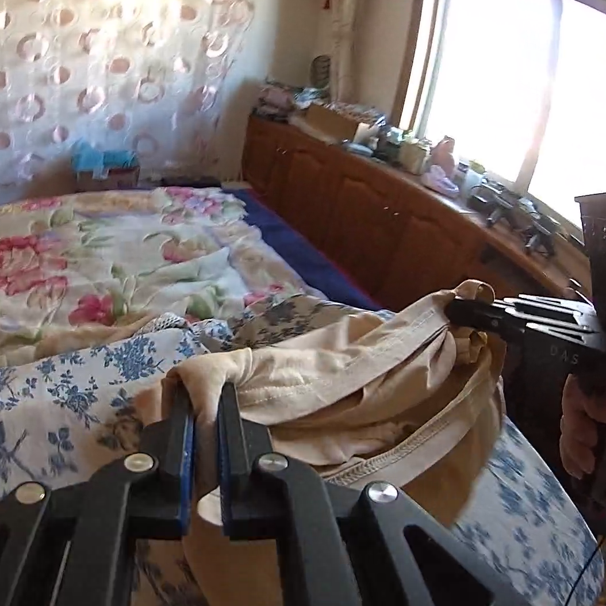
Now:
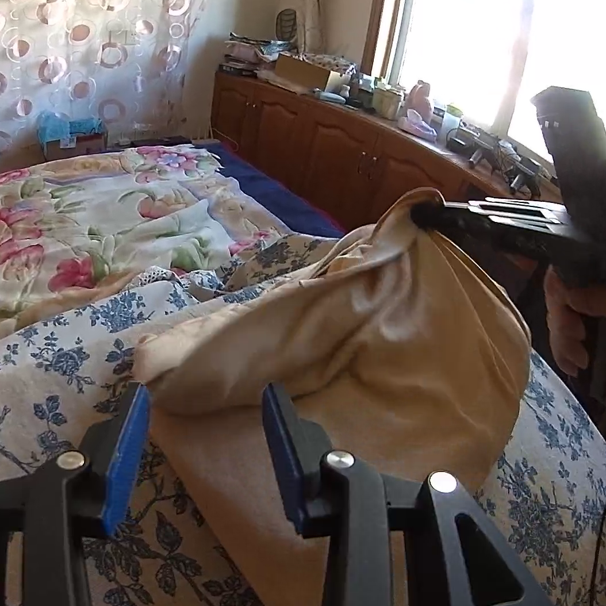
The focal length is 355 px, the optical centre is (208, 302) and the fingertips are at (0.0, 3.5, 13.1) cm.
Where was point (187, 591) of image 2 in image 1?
[148, 590]
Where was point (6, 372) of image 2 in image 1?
[25, 403]
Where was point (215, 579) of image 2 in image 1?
[172, 583]
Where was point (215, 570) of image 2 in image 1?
[173, 576]
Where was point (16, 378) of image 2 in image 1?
[35, 409]
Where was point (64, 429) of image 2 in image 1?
[70, 454]
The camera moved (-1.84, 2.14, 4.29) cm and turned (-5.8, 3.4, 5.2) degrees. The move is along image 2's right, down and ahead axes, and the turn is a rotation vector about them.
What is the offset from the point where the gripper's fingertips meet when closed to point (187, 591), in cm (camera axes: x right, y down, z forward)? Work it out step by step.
In image 1: (148, 590)
Lens distortion: too large to triangulate
Depth ~ 11.3 cm
Right of the camera ~ -0.9 cm
Down from the camera ~ 12.3 cm
Offset = (right, down, depth) - fingertips = (-0.9, 12.3, 11.3) - (0.0, 3.5, 13.1) = (-0.9, 8.8, -1.8) cm
Between the fingers? no
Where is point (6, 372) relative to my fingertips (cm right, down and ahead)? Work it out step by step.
In image 1: (25, 403)
Lens distortion: too large to triangulate
Depth ~ 18.3 cm
Right of the camera ~ -12.0 cm
Down from the camera ~ 4.1 cm
Offset = (right, down, depth) - fingertips = (-12.0, 4.1, 18.3) - (0.0, 3.5, 13.1) = (-12.0, 0.6, 5.2) cm
Between the fingers? no
